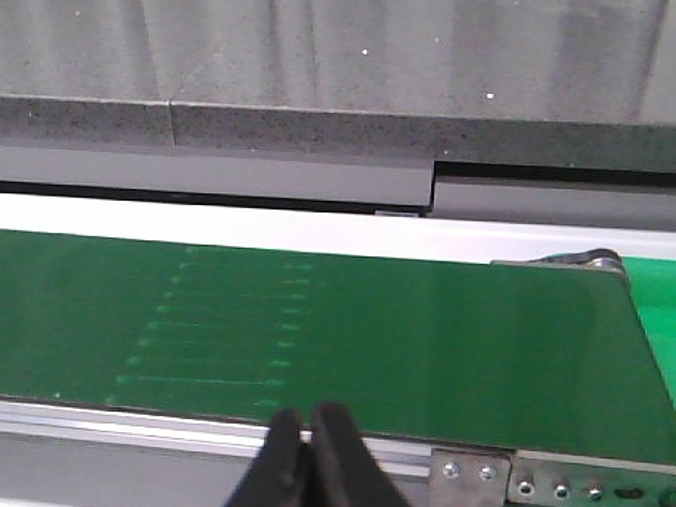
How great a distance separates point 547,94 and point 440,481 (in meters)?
0.400

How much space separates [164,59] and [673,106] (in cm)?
45.2

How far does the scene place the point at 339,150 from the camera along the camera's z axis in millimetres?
599

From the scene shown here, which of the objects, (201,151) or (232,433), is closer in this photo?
(232,433)

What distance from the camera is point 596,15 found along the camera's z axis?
2.773ft

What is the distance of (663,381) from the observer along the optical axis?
1.154ft

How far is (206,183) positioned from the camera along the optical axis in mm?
641

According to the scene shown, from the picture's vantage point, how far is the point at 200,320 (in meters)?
0.390

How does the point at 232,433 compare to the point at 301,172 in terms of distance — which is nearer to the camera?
the point at 232,433

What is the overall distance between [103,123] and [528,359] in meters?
0.416

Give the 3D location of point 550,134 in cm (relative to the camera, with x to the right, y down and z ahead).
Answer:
(16.6, -9.4, 57.3)

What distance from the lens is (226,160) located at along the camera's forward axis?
0.626 metres

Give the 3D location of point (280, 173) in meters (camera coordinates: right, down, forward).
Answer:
(-0.050, -0.070, 0.627)

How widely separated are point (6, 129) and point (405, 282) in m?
0.403

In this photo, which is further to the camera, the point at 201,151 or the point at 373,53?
the point at 373,53

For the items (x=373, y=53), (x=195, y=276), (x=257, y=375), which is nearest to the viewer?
(x=257, y=375)

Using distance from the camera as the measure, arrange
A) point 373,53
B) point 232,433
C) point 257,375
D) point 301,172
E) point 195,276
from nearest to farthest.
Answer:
point 232,433 → point 257,375 → point 195,276 → point 301,172 → point 373,53

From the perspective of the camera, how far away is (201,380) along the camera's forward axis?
349 millimetres

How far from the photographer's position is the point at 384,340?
14.76 inches

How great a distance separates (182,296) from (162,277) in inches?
0.96

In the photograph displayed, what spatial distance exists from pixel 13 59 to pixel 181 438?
50.4 centimetres

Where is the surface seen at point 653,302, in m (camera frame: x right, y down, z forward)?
(0.221, 0.035, 0.514)

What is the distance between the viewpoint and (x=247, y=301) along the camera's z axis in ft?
1.325
